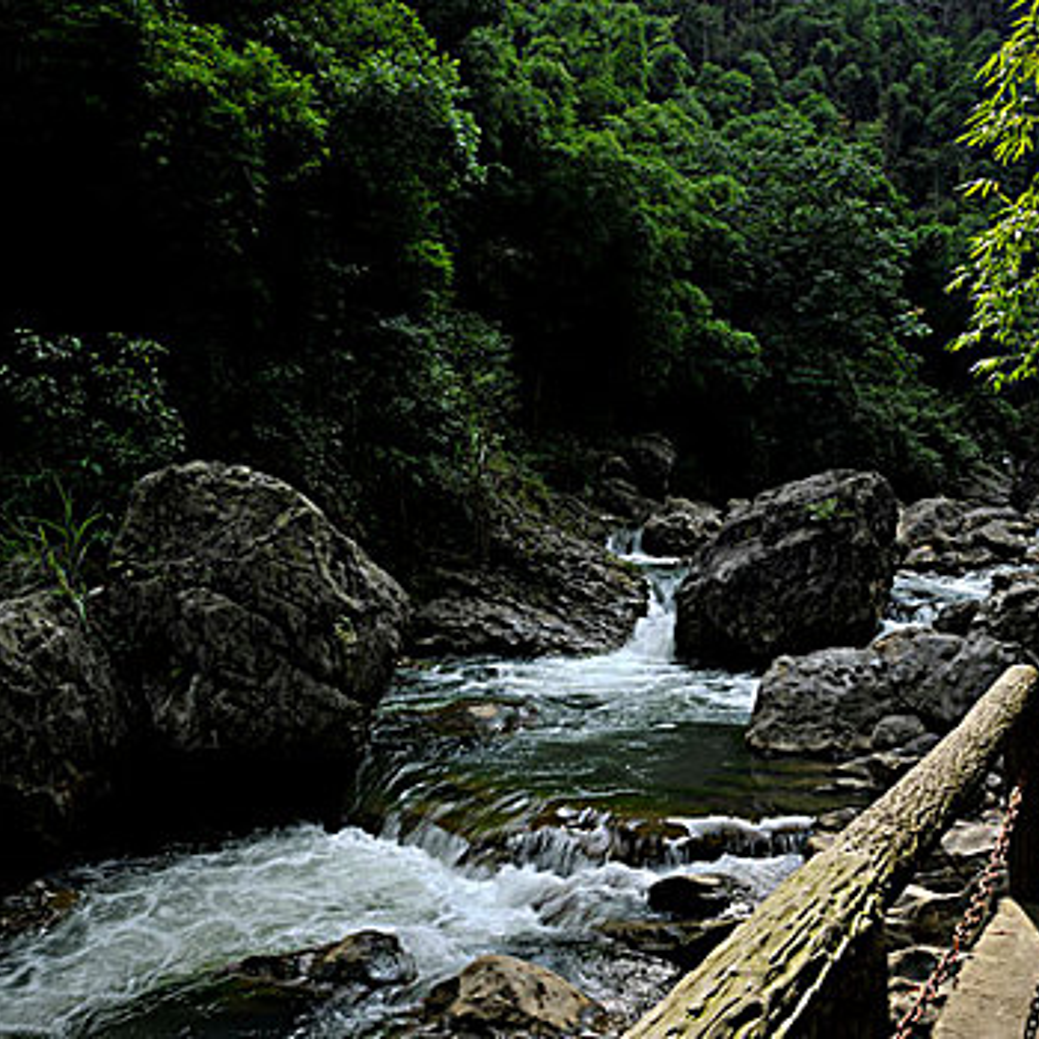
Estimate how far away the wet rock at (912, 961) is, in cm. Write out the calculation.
Edge pixels: (888, 957), (940, 957)
Real span: about 23.1 cm
Span in pixels = 940 - 888 = 52 px
Focal length: about 790 px
Distance = focal length * real span / span in pixels = 790 * 23.1 / 52 = 350.9 cm
